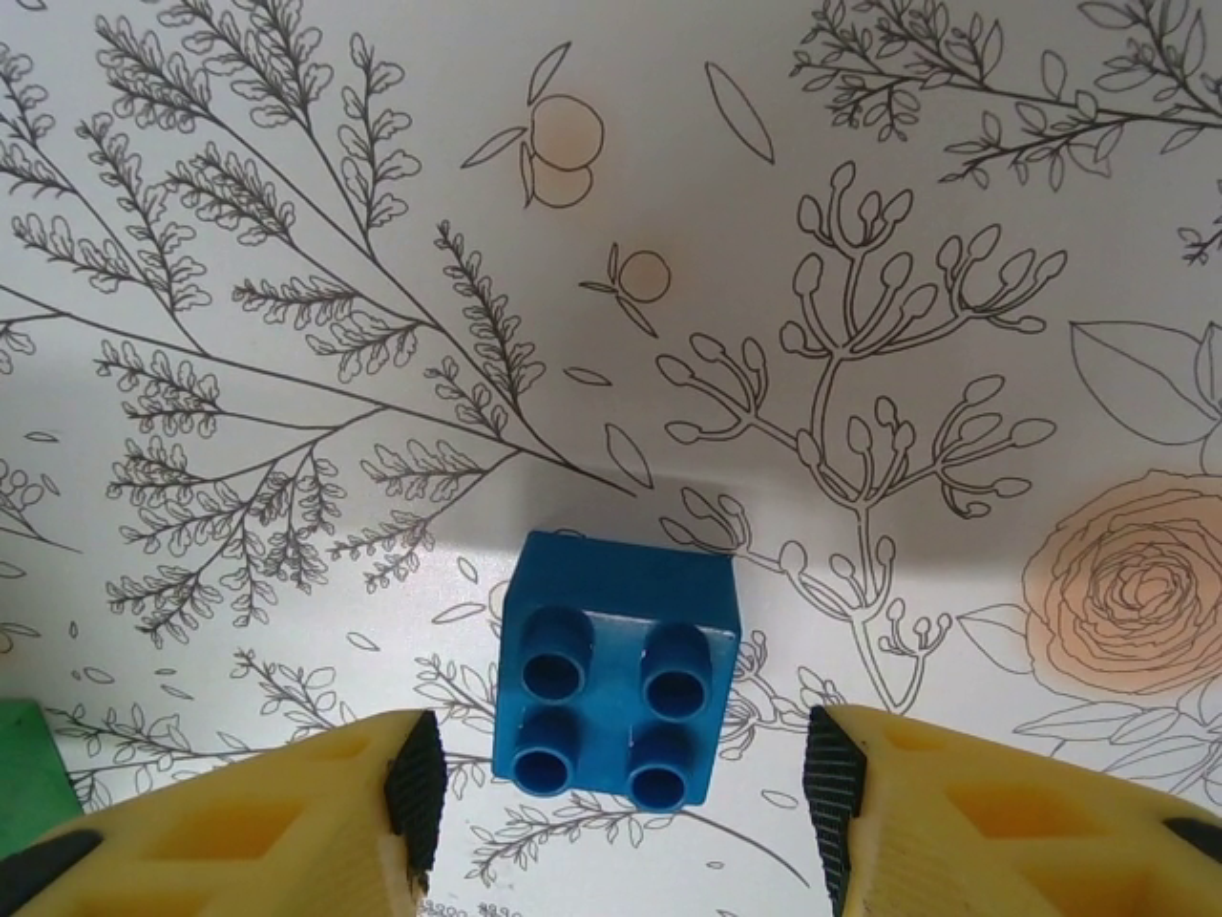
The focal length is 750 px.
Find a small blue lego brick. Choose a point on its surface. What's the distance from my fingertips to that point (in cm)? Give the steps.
Where the fingertips would meet: at (626, 742), depth ≈ 9.3 cm
Small blue lego brick: at (621, 635), depth ≈ 9.9 cm
Forward = object depth - fingertip depth = 9.9 - 9.3 = 0.6 cm
Right of the fingertips ≈ -0.1 cm
Down from the fingertips ≈ -1.2 cm
Total distance = √(forward² + right² + down²) = √(0.6² + (-0.1)² + (-1.2)²) = 1.3 cm
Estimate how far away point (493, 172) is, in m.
0.10
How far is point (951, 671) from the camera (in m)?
0.12
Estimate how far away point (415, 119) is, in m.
0.09
